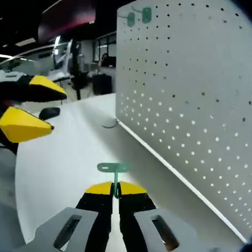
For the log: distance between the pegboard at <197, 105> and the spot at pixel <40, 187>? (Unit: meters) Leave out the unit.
0.334

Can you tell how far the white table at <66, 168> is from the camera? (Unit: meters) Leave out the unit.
0.210

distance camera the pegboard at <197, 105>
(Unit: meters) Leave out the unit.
0.150

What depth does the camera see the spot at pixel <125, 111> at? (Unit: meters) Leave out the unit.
0.324

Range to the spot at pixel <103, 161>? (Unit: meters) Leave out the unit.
0.243

